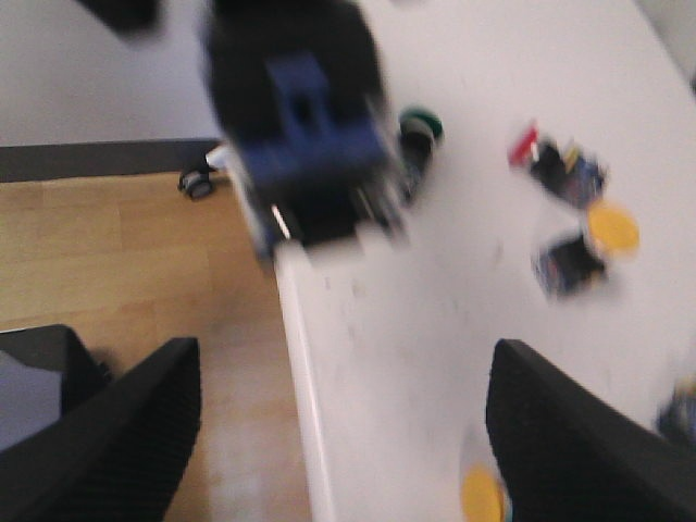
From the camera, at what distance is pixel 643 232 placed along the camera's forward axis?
1.548 ft

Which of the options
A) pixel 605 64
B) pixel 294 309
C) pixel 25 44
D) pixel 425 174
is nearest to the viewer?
pixel 294 309

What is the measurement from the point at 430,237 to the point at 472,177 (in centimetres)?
7.2

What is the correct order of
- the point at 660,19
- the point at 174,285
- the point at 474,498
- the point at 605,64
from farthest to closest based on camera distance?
the point at 174,285 → the point at 660,19 → the point at 605,64 → the point at 474,498

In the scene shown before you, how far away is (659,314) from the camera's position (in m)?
0.44

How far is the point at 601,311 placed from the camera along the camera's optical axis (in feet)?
1.40

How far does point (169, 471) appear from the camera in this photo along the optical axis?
0.323ft

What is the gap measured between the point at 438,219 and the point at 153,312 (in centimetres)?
84.4

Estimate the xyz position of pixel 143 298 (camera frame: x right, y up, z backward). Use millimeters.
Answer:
(-420, -105, -1121)

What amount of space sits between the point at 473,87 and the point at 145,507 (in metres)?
0.47

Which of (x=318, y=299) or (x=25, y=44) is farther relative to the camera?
(x=25, y=44)

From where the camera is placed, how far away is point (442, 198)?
17.47 inches

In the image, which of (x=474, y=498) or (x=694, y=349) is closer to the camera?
(x=474, y=498)

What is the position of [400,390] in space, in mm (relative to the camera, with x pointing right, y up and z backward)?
(38, -97, -363)

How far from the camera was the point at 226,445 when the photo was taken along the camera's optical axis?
1.06 metres

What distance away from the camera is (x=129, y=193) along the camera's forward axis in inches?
47.84

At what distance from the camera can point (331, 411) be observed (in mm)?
347

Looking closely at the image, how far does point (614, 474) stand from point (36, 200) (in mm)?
1297

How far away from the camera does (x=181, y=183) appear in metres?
1.22

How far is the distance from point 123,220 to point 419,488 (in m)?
1.02

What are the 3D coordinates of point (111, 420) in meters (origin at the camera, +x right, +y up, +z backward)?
(-0.034, -0.025, -0.079)

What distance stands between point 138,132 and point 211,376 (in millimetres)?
531
